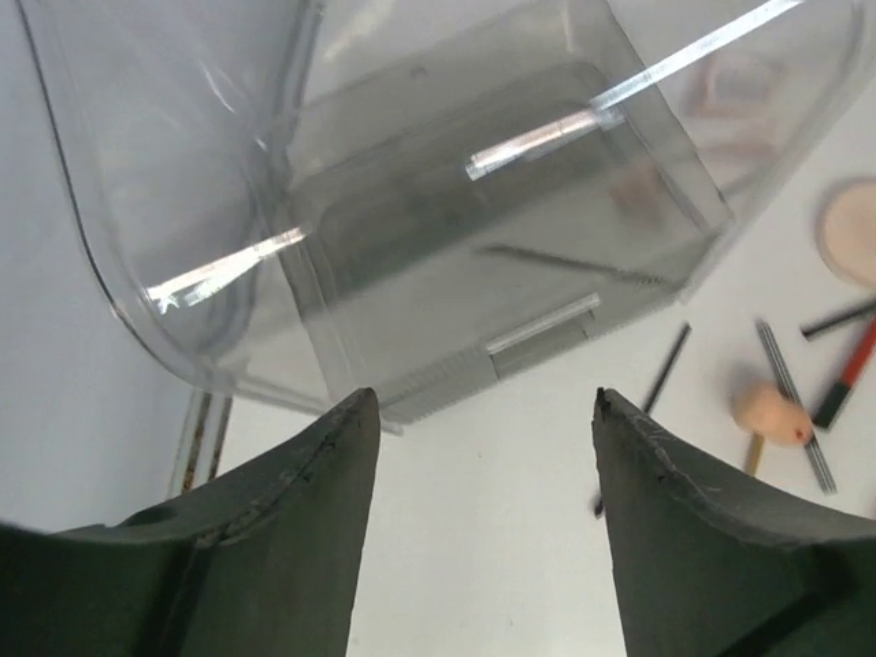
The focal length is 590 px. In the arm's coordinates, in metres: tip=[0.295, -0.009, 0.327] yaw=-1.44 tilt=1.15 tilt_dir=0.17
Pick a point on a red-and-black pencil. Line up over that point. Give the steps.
Red-and-black pencil: pixel (841, 389)
Where the gripper would land: (529, 461)
Error right in the picture ≈ 0.235 m
Error up in the picture ≈ 0.050 m
Picture right, in the arm's axes = (cos(yaw), sin(yaw)) = (cos(-1.44), sin(-1.44)) = (0.130, -0.991)
Picture up, in the arm's axes = (-sin(yaw), cos(yaw)) = (0.991, 0.130)
Move = error right × picture right + error up × picture up = 0.235 × (0.130, -0.991) + 0.050 × (0.991, 0.130) = (0.080, -0.226) m
Target = tip + move = (0.295, -0.009) + (0.080, -0.226) = (0.375, -0.235) m
Length of the move = √(0.080² + (-0.226)²) = 0.240 m
Lined up before the move (within 0.02 m)? 0.240 ≥ 0.02, so no
